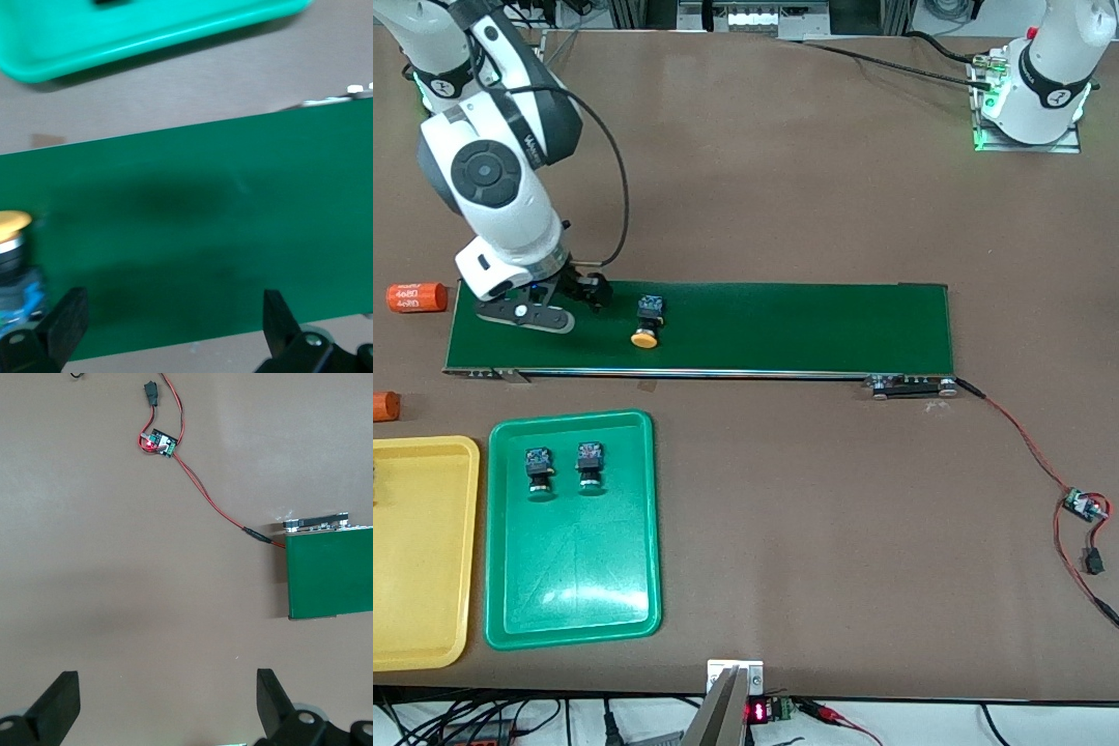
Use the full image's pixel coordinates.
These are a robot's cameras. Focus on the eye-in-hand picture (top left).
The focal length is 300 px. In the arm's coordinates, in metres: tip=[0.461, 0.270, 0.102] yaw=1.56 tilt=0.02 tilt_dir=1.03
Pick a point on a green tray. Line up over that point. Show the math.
Green tray: pixel (141, 39)
Spot straight below the gripper: (179, 269)
Error right in the image ≈ -0.028 m
Error up in the image ≈ 0.163 m
Image right, in the arm's axes = (cos(yaw), sin(yaw)) = (cos(1.56), sin(1.56)) = (0.011, 1.000)
Image up, in the arm's axes = (-sin(yaw), cos(yaw)) = (-1.000, 0.011)
Move = error right * image right + error up * image up = -0.028 * (0.011, 1.000) + 0.163 * (-1.000, 0.011) = (-0.163, -0.026) m
Target = tip + move = (0.461, 0.270) + (-0.163, -0.026) = (0.298, 0.244) m
Length of the move = sqrt((-0.163)^2 + (-0.026)^2) = 0.165 m
Lined up already (within 0.02 m)? 0.165 >= 0.02, so no
